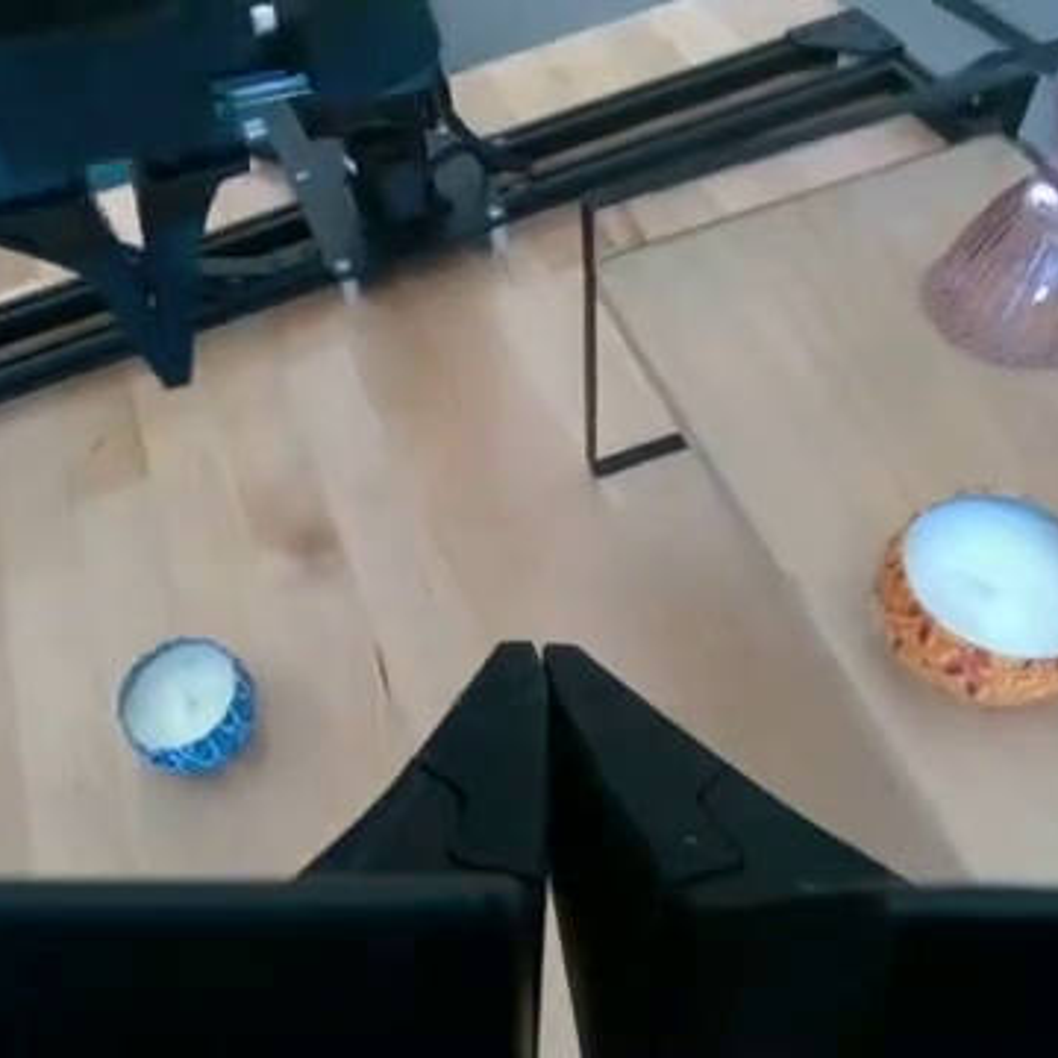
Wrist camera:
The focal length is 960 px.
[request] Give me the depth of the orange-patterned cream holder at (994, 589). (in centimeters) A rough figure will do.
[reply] about 27 centimeters
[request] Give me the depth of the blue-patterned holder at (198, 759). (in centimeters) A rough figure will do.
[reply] about 44 centimeters
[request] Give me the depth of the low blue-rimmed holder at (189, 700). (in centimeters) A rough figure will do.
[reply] about 44 centimeters
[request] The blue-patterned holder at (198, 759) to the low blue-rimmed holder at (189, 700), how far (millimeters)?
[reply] about 27 millimeters
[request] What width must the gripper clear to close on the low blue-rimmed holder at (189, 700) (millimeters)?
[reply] about 64 millimeters
